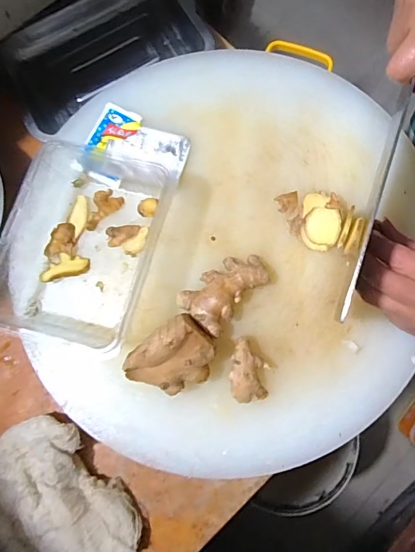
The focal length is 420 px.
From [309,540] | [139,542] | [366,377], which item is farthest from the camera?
[309,540]

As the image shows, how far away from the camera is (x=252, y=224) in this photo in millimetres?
394

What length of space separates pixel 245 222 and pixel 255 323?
0.313ft

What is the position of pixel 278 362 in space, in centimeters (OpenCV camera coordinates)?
(6.4, 7.4, 37.2)

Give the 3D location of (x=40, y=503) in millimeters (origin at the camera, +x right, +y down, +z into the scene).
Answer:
(-149, 204, 433)

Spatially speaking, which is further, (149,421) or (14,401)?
(14,401)

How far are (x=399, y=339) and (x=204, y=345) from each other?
0.551 ft

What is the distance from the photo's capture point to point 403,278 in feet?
0.979

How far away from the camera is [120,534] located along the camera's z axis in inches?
16.93

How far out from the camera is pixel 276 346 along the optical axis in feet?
1.228

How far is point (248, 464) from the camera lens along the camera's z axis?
363mm

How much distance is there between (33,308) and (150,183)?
0.156 meters

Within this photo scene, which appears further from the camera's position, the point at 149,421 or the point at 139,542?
the point at 139,542

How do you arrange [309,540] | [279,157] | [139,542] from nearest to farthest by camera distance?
[279,157], [139,542], [309,540]

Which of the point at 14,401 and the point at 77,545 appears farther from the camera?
the point at 14,401

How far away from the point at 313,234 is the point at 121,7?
1.368ft

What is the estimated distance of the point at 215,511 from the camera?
0.446 meters

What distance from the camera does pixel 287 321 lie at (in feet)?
1.234

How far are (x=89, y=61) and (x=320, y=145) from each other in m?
0.336

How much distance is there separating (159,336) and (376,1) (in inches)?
55.81

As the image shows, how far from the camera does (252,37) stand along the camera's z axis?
126.2 centimetres

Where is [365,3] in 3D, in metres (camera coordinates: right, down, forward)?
(0.522, -0.906, 1.235)

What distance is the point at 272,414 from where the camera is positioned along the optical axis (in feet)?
1.202
